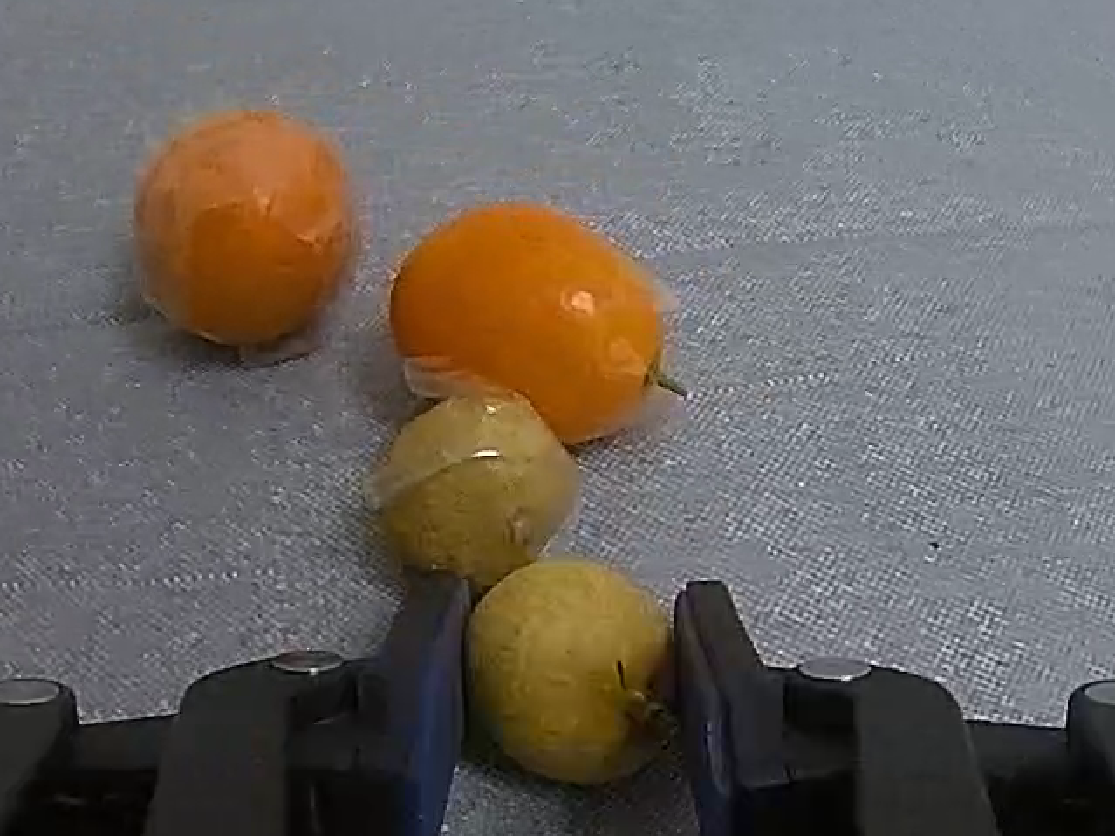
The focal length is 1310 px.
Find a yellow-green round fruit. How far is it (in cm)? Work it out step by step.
Location: (571, 664)
Edges: (567, 559), (567, 782)
Size in the image = 782 − 559 = 223 px
True size ≈ 2.4 cm
Distance = focal length × true size ÷ size in the image = 1310 × 2.4 ÷ 223 = 14.1 cm
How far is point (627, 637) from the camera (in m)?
0.130
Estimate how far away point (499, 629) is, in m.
0.132
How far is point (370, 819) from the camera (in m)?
0.093
